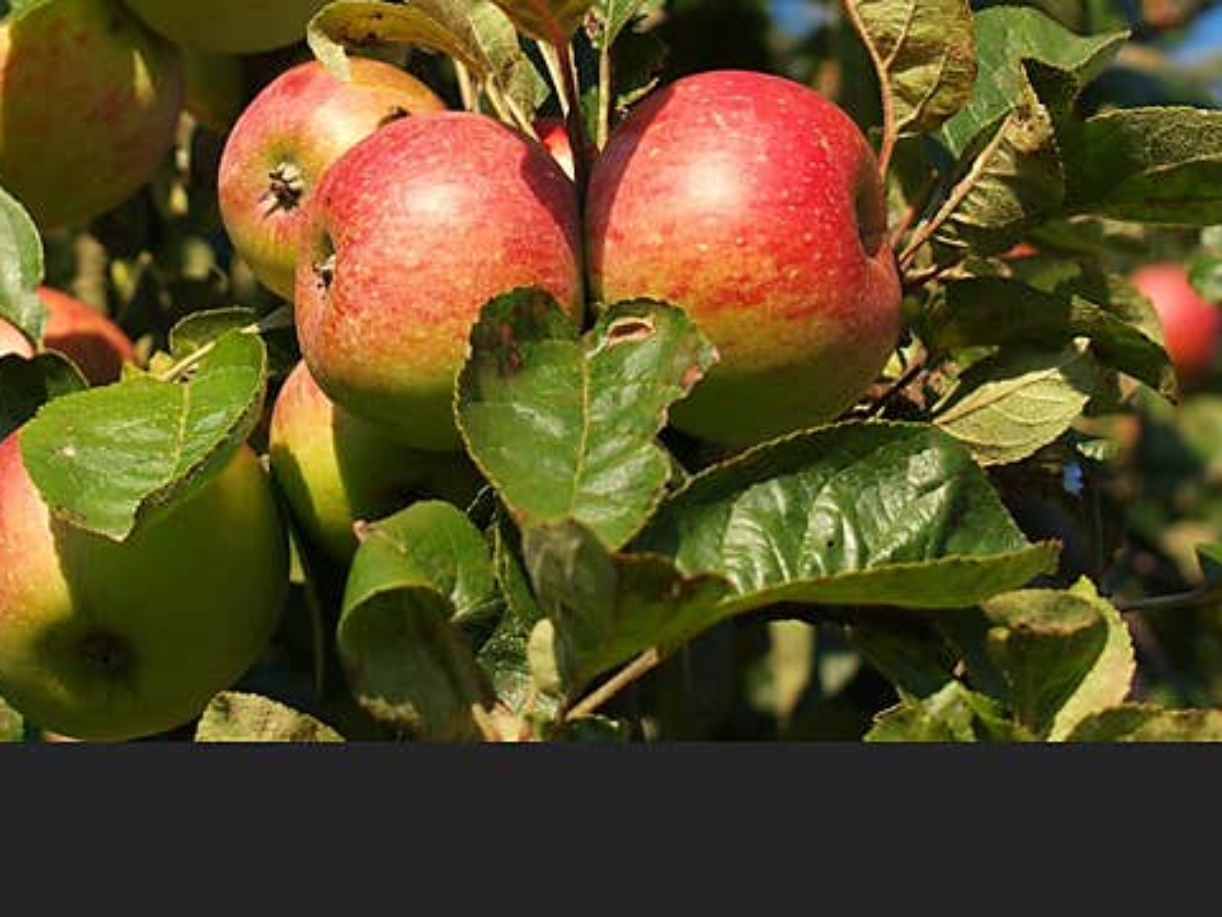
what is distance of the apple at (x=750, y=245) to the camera about 0.600 m
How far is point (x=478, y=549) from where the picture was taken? about 0.611 m
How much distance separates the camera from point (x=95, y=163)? about 0.741 m
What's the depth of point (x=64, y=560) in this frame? about 0.635 m
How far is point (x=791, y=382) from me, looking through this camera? about 0.616 m
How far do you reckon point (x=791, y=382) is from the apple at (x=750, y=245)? about 0.034 m
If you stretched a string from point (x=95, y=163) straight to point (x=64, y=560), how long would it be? about 0.129 m
